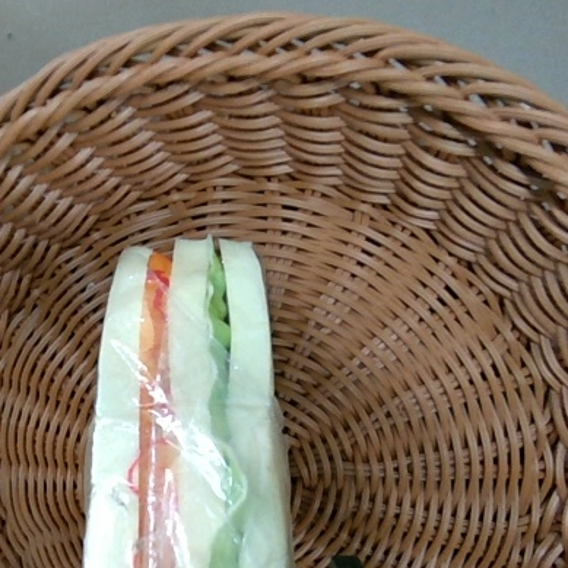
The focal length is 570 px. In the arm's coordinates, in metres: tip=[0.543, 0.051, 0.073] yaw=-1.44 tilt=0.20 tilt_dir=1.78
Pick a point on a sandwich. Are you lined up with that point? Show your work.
Sandwich: pixel (183, 497)
Going straight down, the gripper lands at: (159, 540)
Offset right in the picture: about 0.011 m
Offset up in the picture: about 0.024 m
Picture right, in the arm's axes = (cos(yaw), sin(yaw)) = (cos(-1.44), sin(-1.44)) = (0.130, -0.991)
Picture up, in the arm's axes = (-sin(yaw), cos(yaw)) = (0.991, 0.130)
Move = offset right * picture right + offset up * picture up = 0.011 * (0.130, -0.991) + 0.024 * (0.991, 0.130) = (0.025, -0.008) m
Target = tip + move = (0.543, 0.051) + (0.025, -0.008) = (0.568, 0.043) m
Distance to move = sqrt(0.025^2 + (-0.008)^2) = 0.026 m
Lined up (within 0.02 m)? 0.026 >= 0.02, so no
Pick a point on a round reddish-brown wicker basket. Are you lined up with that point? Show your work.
Round reddish-brown wicker basket: pixel (431, 292)
Going straight down, the gripper lands at: (159, 540)
Offset right in the picture: about 0.082 m
Offset up in the picture: about 0.068 m
Picture right, in the arm's axes = (cos(yaw), sin(yaw)) = (cos(-1.44), sin(-1.44)) = (0.130, -0.991)
Picture up, in the arm's axes = (-sin(yaw), cos(yaw)) = (0.991, 0.130)
Move = offset right * picture right + offset up * picture up = 0.082 * (0.130, -0.991) + 0.068 * (0.991, 0.130) = (0.078, -0.072) m
Target = tip + move = (0.543, 0.051) + (0.078, -0.072) = (0.621, -0.021) m
Distance to move = sqrt(0.078^2 + (-0.072)^2) = 0.106 m
Lined up (within 0.02 m)? 0.106 >= 0.02, so no
